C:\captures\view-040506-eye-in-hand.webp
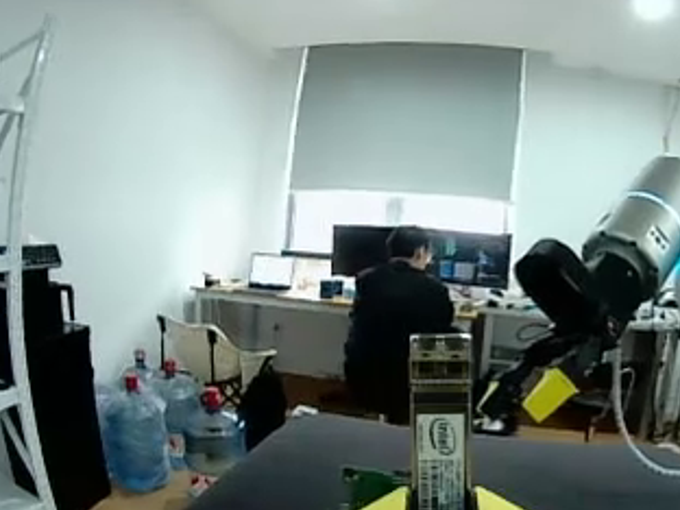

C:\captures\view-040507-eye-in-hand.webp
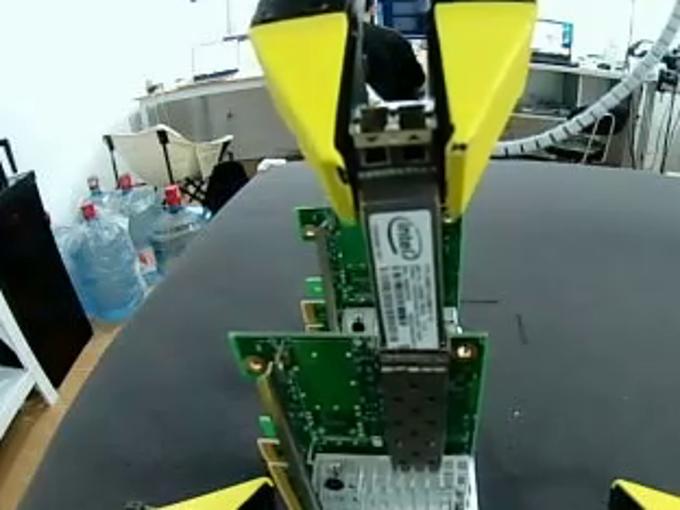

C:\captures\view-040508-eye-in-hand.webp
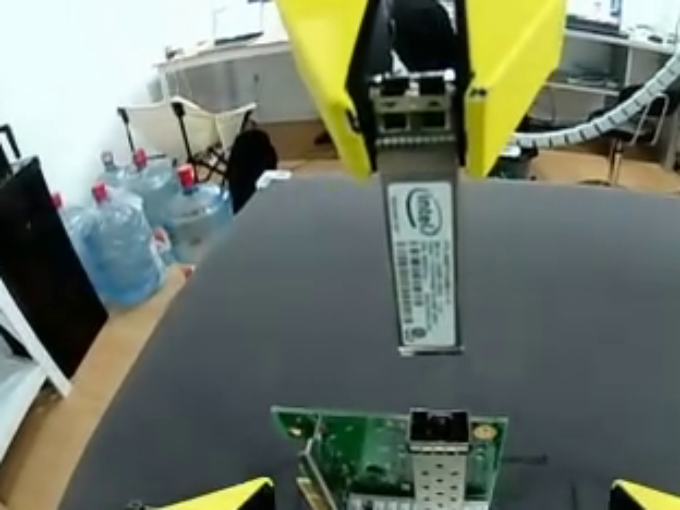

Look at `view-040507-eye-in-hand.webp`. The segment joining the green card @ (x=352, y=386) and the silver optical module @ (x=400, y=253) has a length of 0.05 m.
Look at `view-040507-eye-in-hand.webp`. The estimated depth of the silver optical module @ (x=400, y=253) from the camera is 0.09 m.
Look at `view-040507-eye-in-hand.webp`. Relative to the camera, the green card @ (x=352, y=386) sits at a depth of 0.12 m.
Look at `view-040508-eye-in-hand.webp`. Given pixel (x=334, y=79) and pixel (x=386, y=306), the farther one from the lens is pixel (x=386, y=306).
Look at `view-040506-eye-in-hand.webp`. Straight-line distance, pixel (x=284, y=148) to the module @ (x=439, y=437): 3.56 m.
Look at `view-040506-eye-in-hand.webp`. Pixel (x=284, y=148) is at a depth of 3.53 m.
